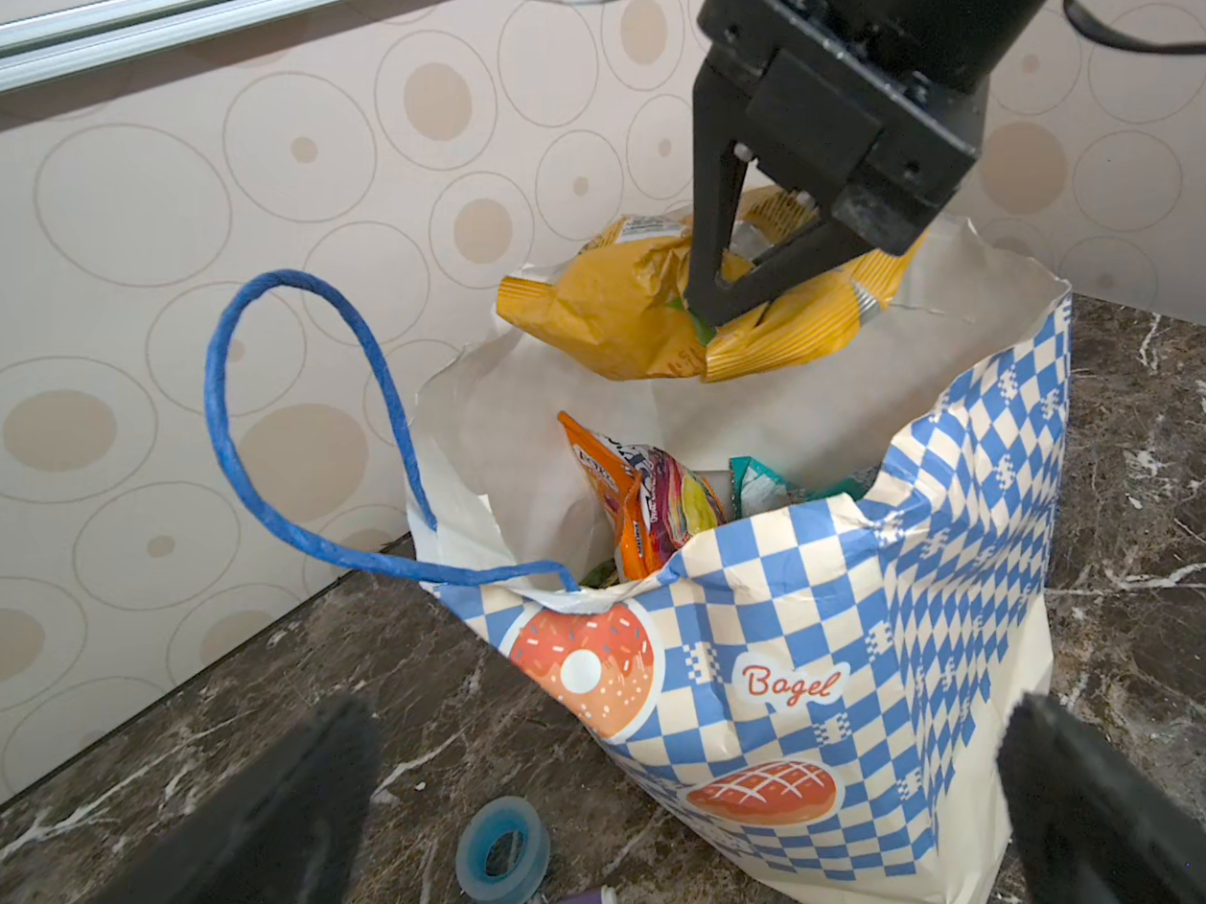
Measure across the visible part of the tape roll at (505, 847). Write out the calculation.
Actual span ≈ 5.4 cm
Edges: (470, 821), (538, 890)
Span in the image = sqrt((538 - 470)^2 + (890 - 821)^2) = 97 px
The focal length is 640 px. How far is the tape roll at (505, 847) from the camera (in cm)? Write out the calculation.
Distance from the camera = focal length * actual span / span in the image = 640 * 5.4 / 97 = 35.6 cm
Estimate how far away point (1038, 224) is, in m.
0.79
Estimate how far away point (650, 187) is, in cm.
72.0
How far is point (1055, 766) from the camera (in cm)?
8.2
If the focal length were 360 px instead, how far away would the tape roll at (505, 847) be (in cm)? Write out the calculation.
Distance from the camera = focal length * actual span / span in the image = 360 * 5.4 / 97 = 20.0 cm
